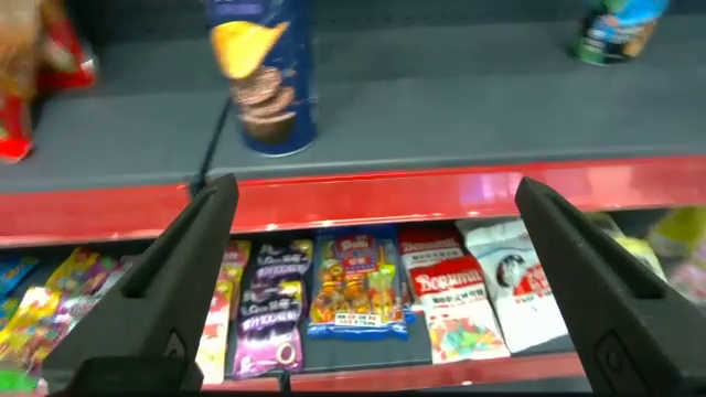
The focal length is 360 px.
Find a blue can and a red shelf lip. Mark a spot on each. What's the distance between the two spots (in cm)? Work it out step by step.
Blue can: pixel (260, 34), depth ≈ 21.9 cm
Red shelf lip: pixel (549, 365), depth ≈ 58.4 cm
Gap across the image ≈ 52.5 cm
Depth gap = 58.4 - 21.9 = 36.5 cm
Distance = sqrt(gap across the image^2 + depth gap^2) = sqrt(52.5^2 + 36.5^2) = 63.9 cm
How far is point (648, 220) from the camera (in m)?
0.699
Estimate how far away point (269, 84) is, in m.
0.241
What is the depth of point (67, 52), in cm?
36.9
